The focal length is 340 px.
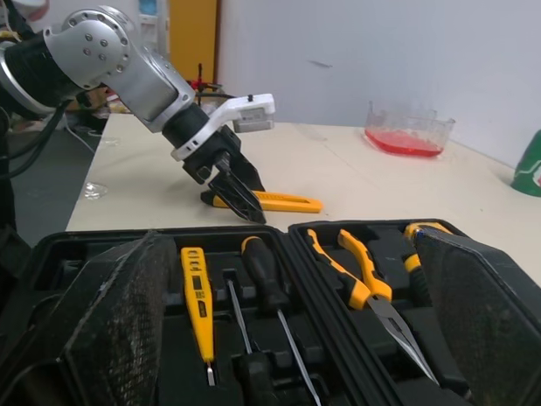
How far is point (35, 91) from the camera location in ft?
0.991

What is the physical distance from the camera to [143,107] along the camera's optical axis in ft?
1.068

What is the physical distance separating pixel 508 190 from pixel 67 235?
2.100ft

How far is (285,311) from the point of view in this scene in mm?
235

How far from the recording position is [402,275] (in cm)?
28.0

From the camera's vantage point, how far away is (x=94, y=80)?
306 millimetres

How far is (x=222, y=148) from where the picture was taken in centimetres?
35.0

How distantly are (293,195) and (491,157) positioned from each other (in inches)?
22.02

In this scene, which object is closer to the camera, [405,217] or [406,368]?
[406,368]

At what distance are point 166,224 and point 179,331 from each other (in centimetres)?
15.1

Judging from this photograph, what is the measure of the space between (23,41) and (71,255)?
193 mm

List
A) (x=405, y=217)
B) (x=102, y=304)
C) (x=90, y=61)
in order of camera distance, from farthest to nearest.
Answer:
(x=405, y=217)
(x=90, y=61)
(x=102, y=304)

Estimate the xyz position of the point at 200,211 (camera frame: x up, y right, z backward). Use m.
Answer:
(-0.009, -0.075, -0.370)

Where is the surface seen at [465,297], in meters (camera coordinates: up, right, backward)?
(-0.021, 0.043, -0.074)

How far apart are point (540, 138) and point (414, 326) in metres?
0.513

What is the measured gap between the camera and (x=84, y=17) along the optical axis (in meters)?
0.283

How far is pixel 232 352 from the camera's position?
20.0 centimetres

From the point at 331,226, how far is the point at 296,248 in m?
0.055

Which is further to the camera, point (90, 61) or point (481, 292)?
point (90, 61)

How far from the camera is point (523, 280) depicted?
63 millimetres

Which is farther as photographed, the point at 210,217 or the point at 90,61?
the point at 210,217

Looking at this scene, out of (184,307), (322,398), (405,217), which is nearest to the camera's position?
(322,398)

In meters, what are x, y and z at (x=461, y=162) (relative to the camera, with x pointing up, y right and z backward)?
(0.082, 0.385, -0.685)
